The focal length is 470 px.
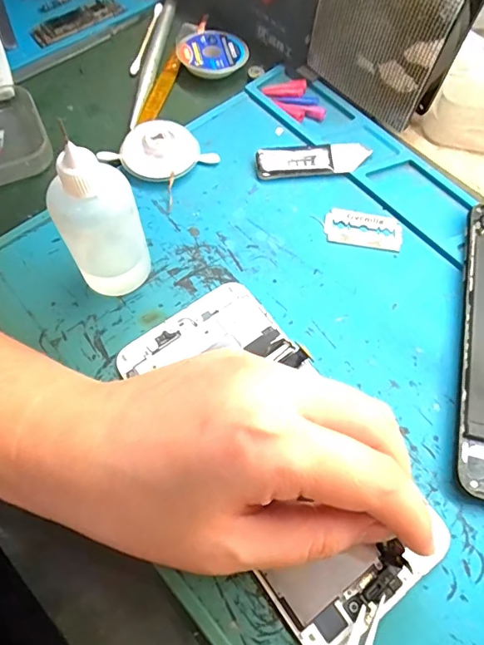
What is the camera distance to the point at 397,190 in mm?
272

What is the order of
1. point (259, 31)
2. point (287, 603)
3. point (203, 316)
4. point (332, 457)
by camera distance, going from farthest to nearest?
point (259, 31)
point (203, 316)
point (287, 603)
point (332, 457)

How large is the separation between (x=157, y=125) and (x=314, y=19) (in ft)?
0.362

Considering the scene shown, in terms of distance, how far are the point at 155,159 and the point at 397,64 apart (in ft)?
0.477

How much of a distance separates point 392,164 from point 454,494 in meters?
0.182

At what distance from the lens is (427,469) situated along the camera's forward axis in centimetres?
20.9

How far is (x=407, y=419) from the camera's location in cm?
21.9

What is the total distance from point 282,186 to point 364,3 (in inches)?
4.00

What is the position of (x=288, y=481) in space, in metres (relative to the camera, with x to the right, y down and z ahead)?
(0.014, 0.048, 0.141)

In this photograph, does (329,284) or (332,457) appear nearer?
(332,457)

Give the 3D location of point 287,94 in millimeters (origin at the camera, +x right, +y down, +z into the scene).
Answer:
(28, -143, 295)

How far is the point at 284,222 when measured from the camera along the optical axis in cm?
26.1

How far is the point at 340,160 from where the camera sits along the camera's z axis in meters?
0.272

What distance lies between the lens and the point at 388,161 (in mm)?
275

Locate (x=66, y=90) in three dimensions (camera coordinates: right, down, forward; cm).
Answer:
(-11.4, -15.1, 30.5)

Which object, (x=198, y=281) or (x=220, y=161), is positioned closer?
(x=198, y=281)

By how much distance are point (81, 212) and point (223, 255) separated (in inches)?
3.32

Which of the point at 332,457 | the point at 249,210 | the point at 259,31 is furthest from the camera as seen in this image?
the point at 259,31

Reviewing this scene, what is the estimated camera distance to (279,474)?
0.140 meters

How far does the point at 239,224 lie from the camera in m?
0.261

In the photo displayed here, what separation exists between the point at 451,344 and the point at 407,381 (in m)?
0.030

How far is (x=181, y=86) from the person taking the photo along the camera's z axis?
0.305 m

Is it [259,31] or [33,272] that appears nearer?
[33,272]
